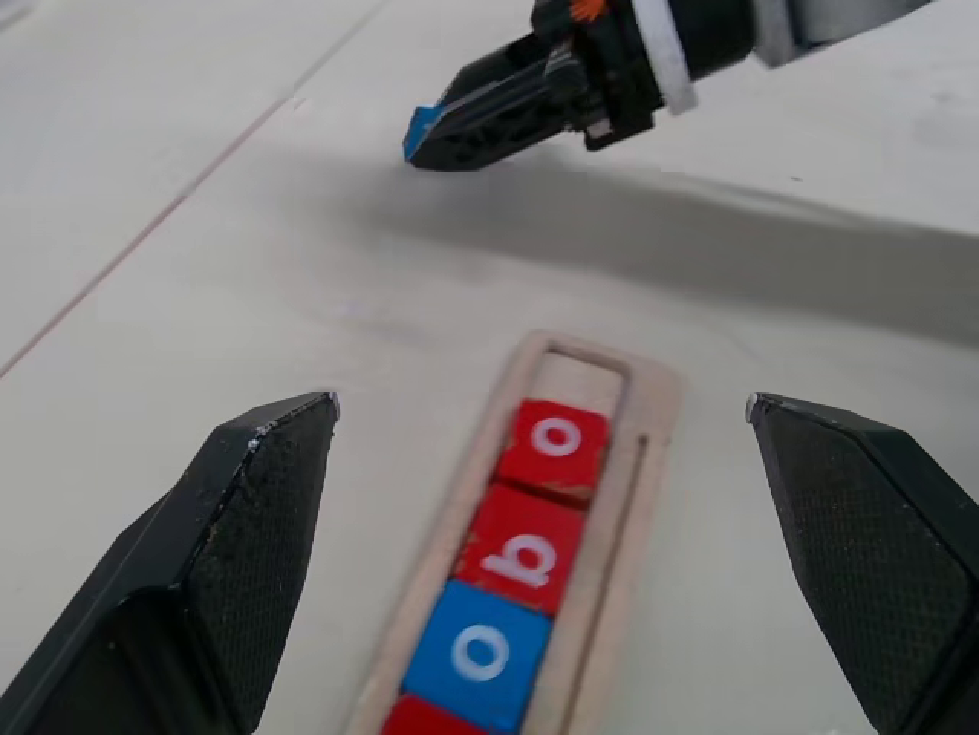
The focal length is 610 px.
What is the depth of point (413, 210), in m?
0.267
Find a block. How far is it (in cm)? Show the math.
Position in the image: (481, 646)
Edges: (422, 634), (532, 680)
Size in the image = √((532 - 422)² + (680 - 634)²) = 119 px
Real size ≈ 3.1 cm
Distance = focal length × real size / size in the image = 610 × 3.1 / 119 = 15.9 cm
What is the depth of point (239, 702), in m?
0.067
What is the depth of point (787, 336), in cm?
23.1
